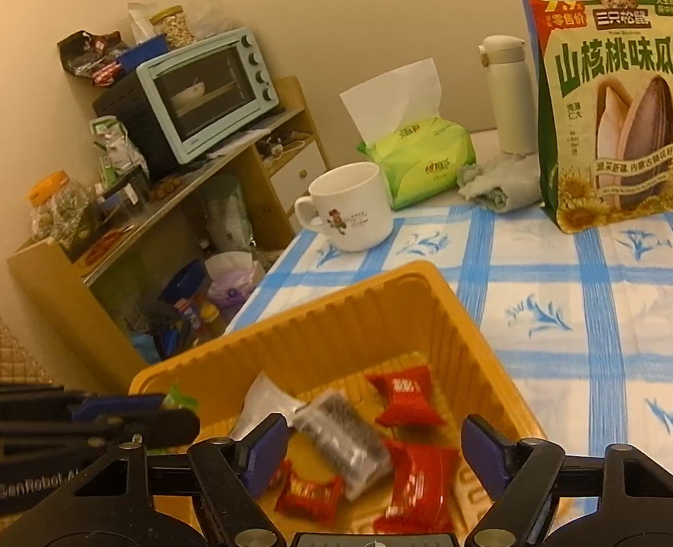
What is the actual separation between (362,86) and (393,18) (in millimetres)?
684

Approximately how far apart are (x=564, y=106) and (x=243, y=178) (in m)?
0.939

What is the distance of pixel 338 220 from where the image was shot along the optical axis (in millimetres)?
448

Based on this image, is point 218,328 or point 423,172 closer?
point 423,172

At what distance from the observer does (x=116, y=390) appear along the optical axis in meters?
0.949

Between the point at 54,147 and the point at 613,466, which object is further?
the point at 54,147

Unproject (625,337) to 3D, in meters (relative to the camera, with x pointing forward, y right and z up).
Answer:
(0.255, 0.224, -0.043)

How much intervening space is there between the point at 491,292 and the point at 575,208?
141 mm

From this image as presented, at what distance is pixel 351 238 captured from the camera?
45.9 cm

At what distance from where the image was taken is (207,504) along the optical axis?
65 millimetres

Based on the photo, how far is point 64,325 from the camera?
82.6cm

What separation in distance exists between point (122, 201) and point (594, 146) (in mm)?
884

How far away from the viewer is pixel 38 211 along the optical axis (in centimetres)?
77.6

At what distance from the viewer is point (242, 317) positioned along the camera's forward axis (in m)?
0.455

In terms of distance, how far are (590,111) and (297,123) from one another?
3.561ft

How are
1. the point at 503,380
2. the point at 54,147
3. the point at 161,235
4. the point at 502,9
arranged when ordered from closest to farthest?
the point at 503,380
the point at 502,9
the point at 54,147
the point at 161,235

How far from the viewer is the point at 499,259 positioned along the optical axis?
0.384m

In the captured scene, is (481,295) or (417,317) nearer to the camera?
(417,317)

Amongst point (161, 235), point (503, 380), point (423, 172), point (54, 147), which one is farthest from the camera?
point (161, 235)

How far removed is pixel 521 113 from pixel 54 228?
3.105 feet

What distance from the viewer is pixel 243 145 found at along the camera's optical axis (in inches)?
39.93

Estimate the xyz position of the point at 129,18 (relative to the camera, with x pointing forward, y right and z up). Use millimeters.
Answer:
(1031, -699, 866)

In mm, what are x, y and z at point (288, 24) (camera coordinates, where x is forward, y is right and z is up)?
(1075, -162, 766)
